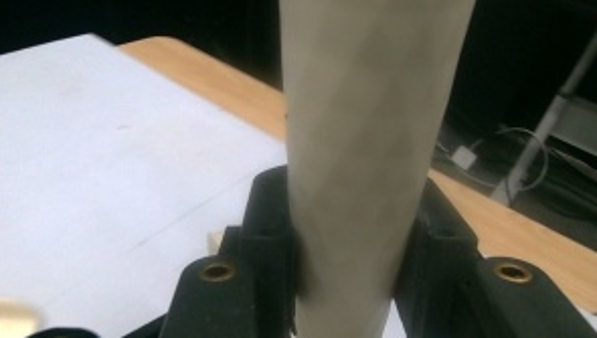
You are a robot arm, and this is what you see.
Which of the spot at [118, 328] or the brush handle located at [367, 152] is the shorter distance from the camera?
The brush handle located at [367, 152] is closest.
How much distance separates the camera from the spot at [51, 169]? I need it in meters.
The camera is 0.302 m from the spot at [51, 169].
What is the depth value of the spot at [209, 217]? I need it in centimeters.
29.0 cm, roughly.
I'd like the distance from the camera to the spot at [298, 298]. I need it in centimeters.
It's about 9.3 cm away.
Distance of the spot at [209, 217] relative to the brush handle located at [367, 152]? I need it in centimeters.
Looks like 23.7 cm.
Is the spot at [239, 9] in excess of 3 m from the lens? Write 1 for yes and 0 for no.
0
